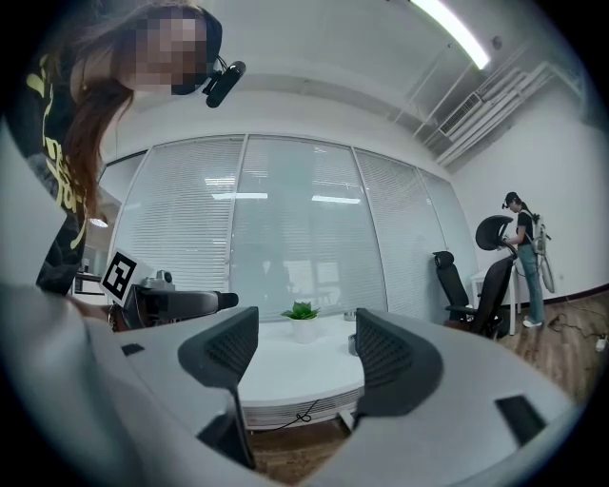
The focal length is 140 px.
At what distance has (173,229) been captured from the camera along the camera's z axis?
2.580 feet

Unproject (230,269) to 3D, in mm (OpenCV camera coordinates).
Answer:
(-448, 180, 805)

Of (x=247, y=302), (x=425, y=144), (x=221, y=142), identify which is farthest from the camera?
(x=425, y=144)

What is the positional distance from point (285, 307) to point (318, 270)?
1.016 feet

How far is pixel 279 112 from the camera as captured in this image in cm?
134.9

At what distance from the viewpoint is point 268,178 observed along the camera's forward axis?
3.447 ft

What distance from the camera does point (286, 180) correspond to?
107.8cm

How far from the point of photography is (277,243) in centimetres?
91.8

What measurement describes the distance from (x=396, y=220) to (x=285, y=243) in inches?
41.30

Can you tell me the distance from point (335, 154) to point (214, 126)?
1.301 meters

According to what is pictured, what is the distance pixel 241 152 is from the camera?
3.529 ft

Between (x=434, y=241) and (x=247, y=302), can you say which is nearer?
(x=247, y=302)

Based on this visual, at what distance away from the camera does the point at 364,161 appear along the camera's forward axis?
137.2 cm

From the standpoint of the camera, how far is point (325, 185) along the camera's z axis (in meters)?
1.142

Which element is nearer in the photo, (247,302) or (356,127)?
(247,302)

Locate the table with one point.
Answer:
(286, 376)

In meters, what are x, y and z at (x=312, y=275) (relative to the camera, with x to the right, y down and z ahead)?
(0.051, 0.228, 0.906)

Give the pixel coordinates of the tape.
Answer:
(352, 342)

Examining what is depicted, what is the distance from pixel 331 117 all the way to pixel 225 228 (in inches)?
73.24
